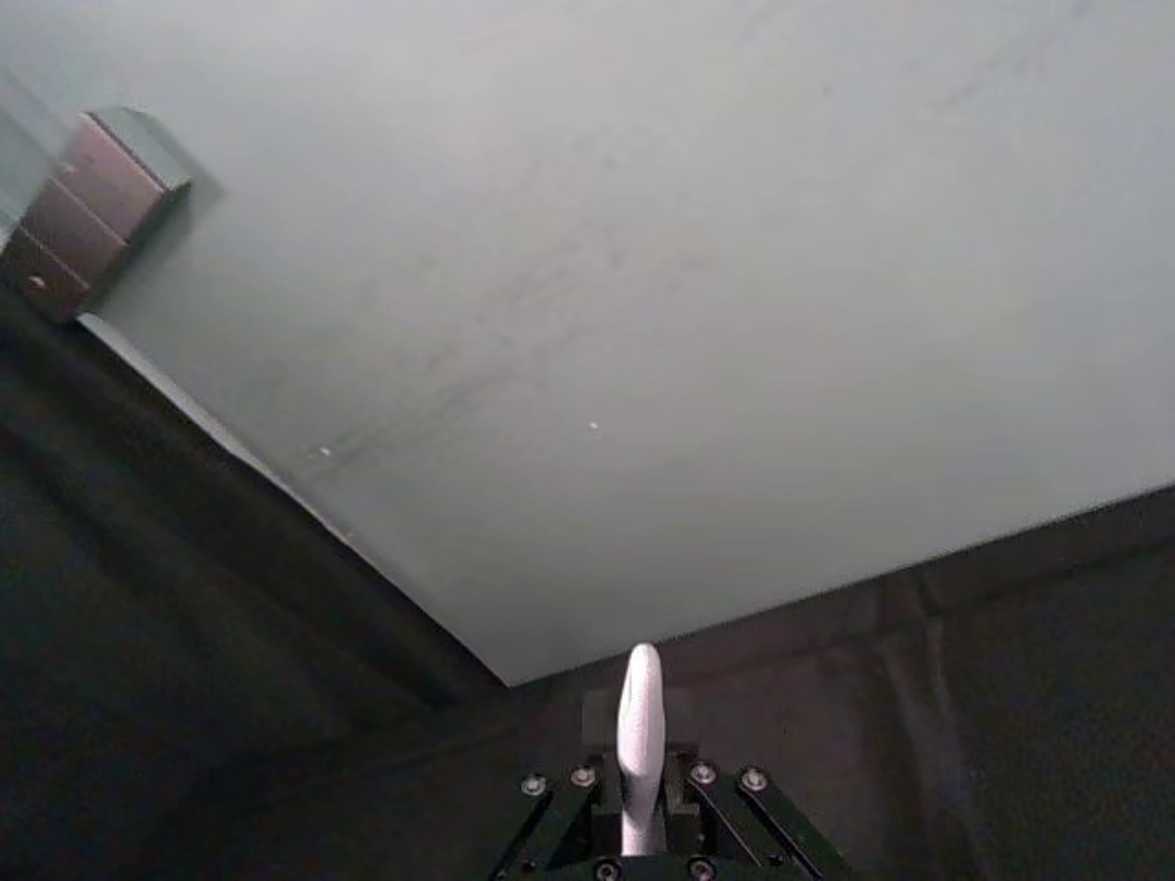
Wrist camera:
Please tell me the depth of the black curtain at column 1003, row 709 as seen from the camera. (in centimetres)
32.5cm

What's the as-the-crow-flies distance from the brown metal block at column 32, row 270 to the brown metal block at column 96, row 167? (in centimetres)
18.0cm

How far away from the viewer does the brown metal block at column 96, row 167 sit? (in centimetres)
67.8cm

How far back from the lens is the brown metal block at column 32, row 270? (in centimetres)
77.2cm

